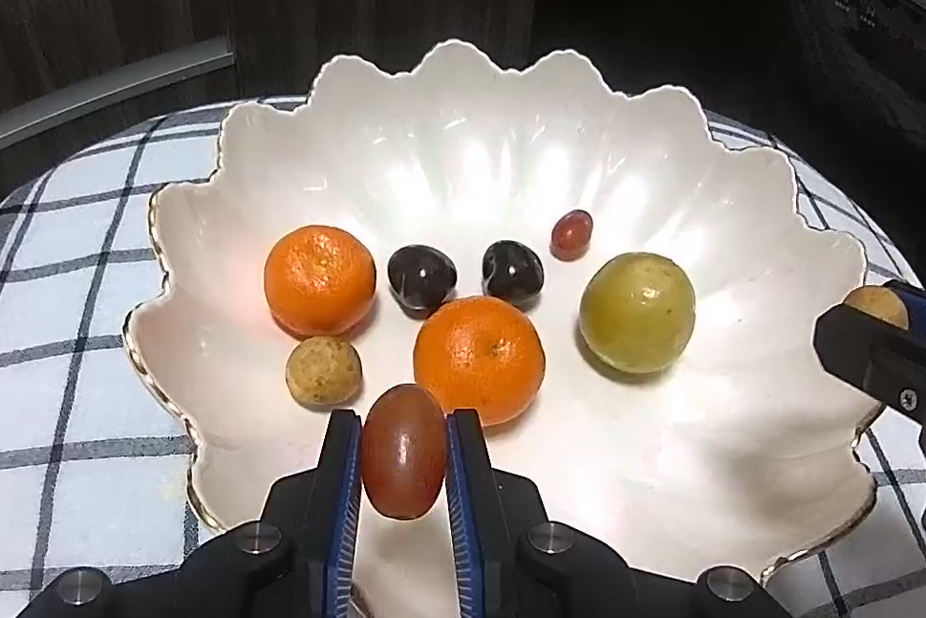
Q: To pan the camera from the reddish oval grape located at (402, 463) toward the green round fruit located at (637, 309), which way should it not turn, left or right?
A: left
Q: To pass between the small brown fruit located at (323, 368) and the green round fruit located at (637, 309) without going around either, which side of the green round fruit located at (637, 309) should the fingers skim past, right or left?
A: left
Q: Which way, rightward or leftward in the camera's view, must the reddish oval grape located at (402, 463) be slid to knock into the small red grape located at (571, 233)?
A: rightward
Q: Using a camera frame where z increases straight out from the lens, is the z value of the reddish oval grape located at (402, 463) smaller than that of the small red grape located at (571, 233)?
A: yes
